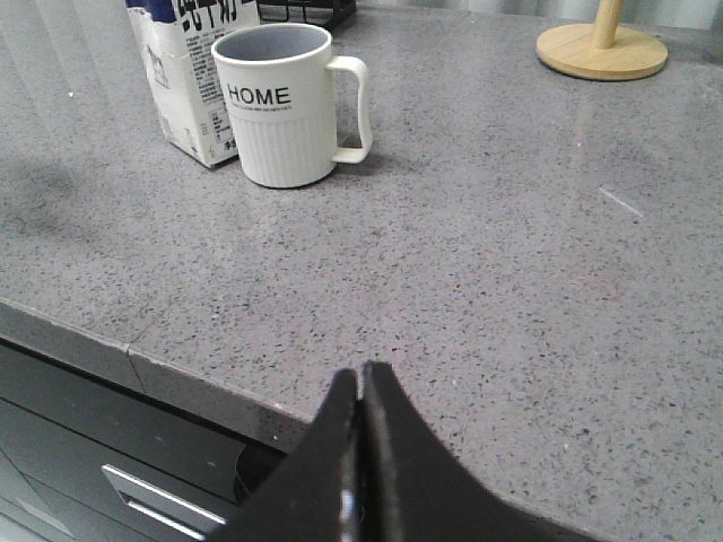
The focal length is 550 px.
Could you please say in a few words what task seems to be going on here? Possibly reaching for something on the counter.
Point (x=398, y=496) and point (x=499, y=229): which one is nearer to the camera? point (x=398, y=496)
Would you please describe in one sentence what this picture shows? A speckled grey countertop holds a white mug printed with the word HOME, a carton behind it and a round wooden base at the back, with a dark gripper in the foreground.
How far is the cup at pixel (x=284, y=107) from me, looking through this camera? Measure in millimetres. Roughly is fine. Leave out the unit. 371
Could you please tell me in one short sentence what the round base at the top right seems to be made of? It seems to be made of light-coloured wood.
